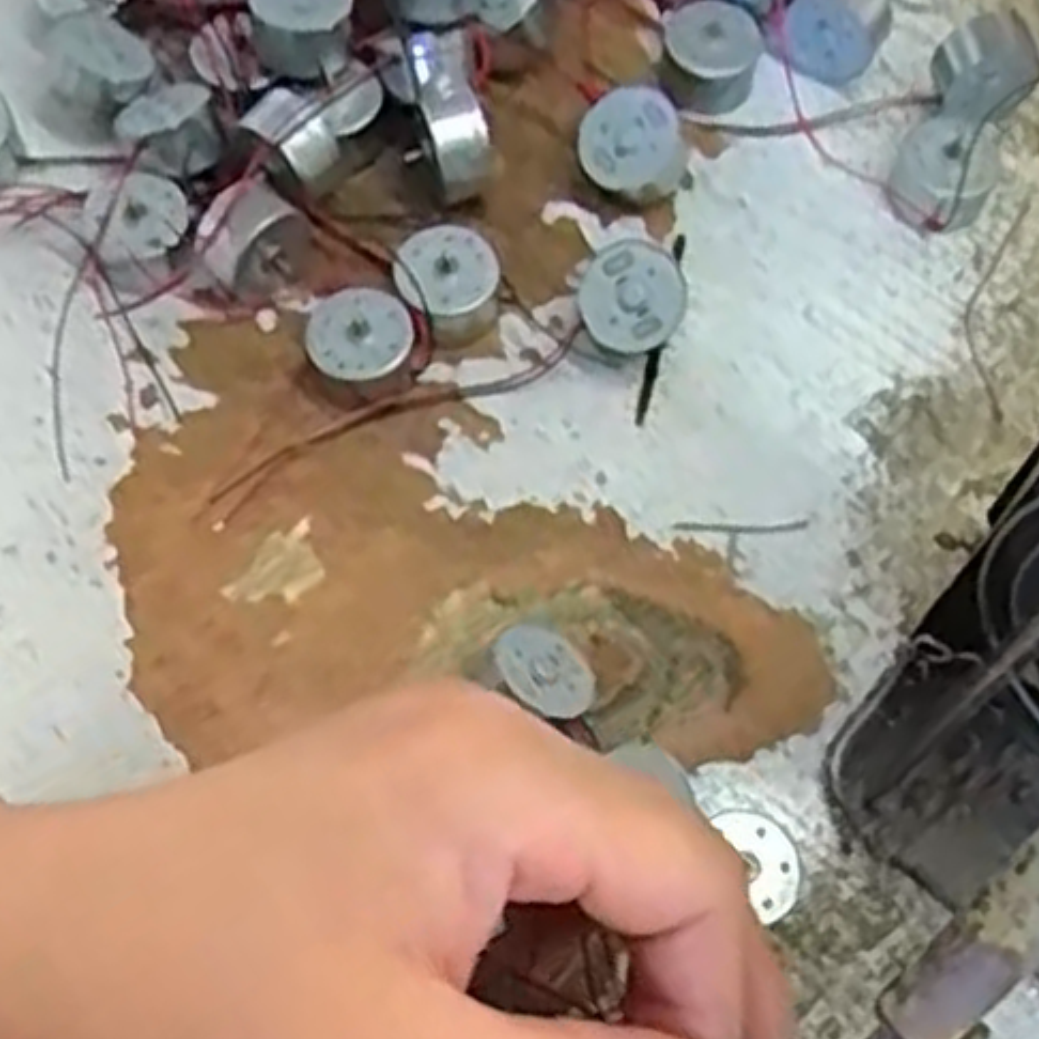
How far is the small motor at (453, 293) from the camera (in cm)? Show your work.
Edges: (447, 222), (447, 348)
Real size: about 2.8 cm
Size in pixels = 348 - 222 = 126 px
Focal length: about 1400 px
Depth = focal length * real size / size in pixels = 1400 * 2.8 / 126 = 31.1 cm
